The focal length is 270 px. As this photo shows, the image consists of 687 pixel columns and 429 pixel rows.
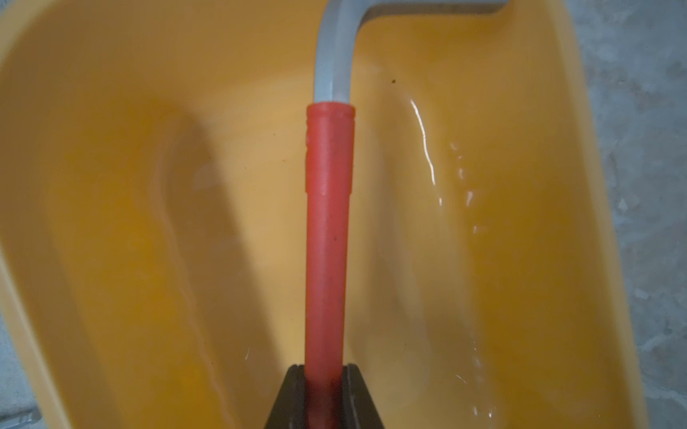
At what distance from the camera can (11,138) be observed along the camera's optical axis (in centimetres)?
6.2

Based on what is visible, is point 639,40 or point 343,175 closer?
point 343,175

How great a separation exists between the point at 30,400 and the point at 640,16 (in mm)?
387

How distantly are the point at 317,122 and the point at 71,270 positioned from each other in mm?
89

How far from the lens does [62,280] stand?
75 millimetres

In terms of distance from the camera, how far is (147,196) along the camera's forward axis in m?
0.116

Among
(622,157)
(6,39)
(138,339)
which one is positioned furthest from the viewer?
(622,157)

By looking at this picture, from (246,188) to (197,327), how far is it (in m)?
0.069

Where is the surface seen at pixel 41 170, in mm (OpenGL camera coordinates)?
(-87, 12, -71)

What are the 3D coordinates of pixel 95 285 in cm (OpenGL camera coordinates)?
(-8.5, -2.2, -8.5)

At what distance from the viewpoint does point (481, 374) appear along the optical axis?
151 mm

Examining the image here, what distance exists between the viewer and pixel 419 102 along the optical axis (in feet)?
0.455

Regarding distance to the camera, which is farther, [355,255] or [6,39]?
[355,255]

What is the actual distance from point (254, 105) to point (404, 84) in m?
0.074

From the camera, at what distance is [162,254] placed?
0.390 feet

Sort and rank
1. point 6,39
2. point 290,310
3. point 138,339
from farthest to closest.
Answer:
point 290,310 → point 138,339 → point 6,39

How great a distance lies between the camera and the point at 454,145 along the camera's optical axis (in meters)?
0.135

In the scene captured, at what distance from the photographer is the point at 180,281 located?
0.125 m

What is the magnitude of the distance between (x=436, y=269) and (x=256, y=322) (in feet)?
0.321

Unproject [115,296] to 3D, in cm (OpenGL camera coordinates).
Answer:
(-8.3, -2.8, -9.1)

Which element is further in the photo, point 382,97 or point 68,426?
point 382,97

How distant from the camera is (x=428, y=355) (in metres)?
0.150

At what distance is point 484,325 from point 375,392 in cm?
6.7
